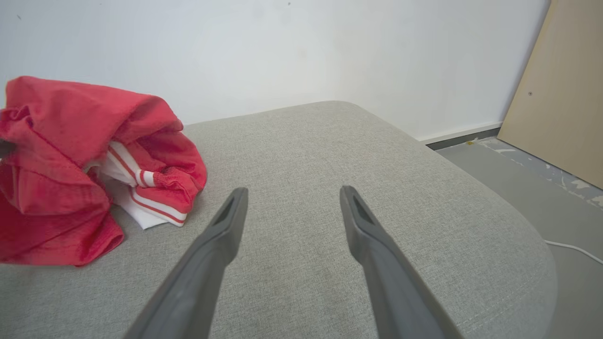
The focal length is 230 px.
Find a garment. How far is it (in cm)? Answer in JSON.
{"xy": [71, 164], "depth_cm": 18.2}
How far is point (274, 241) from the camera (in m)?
0.222
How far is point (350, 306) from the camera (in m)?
0.179
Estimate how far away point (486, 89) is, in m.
0.870
